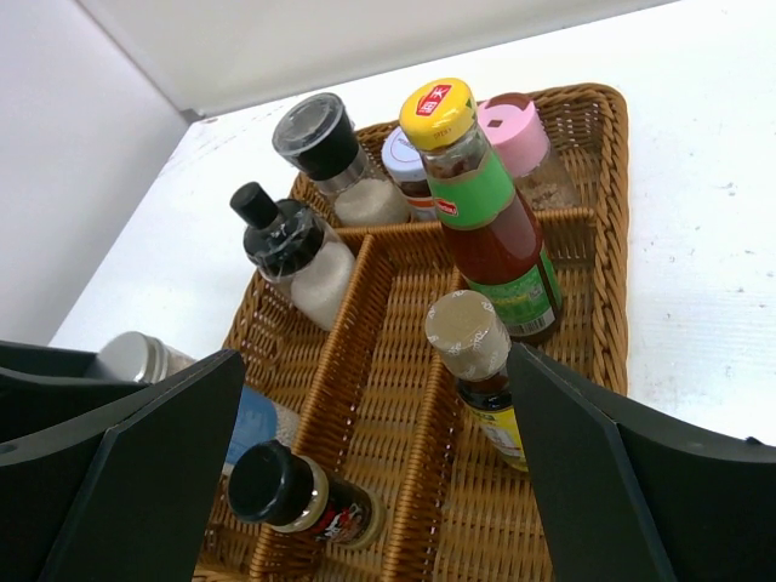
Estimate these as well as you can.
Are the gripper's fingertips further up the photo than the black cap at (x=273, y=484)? Yes.
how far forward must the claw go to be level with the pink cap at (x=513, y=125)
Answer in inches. About 7 inches along the axis.
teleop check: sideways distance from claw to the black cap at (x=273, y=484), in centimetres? Around 5 centimetres left.
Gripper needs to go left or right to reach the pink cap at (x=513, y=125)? Right for the pink cap at (x=513, y=125).
